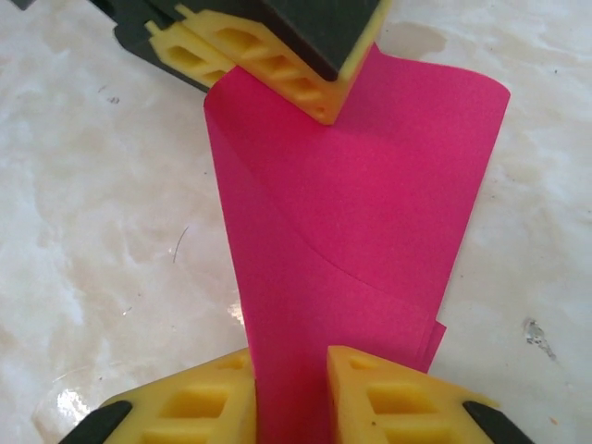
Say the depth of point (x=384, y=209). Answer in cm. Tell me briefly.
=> Point (x=384, y=209) has a depth from the camera of 11.8 cm.
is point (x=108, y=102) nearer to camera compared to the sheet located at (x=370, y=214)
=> No.
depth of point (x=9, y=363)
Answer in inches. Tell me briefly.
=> The camera is separated from point (x=9, y=363) by 4.2 in.
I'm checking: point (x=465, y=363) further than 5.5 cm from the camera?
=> Yes.
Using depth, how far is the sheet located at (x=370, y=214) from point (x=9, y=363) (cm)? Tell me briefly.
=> The straight-line distance between the sheet located at (x=370, y=214) and point (x=9, y=363) is 11.9 cm.
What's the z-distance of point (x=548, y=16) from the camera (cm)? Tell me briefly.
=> Point (x=548, y=16) lies at roughly 16.3 cm from the camera.
